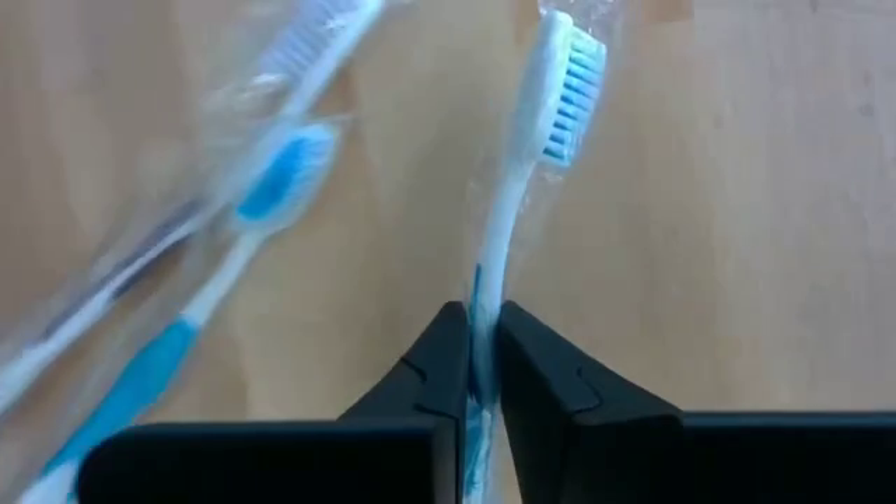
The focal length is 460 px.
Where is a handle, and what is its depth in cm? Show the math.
Pixel: (144, 378)
Edges: (109, 391), (138, 415)
Size in the image = sqrt((138 - 109)**2 + (415 - 391)**2) = 38 px
True size ~ 1.1 cm
Depth = focal length * true size / size in the image = 460 * 1.1 / 38 = 13.3 cm
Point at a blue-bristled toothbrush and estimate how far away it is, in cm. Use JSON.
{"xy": [557, 97], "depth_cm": 10.7}
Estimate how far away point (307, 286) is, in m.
0.122
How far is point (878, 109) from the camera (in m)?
0.105
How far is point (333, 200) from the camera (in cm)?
12.1
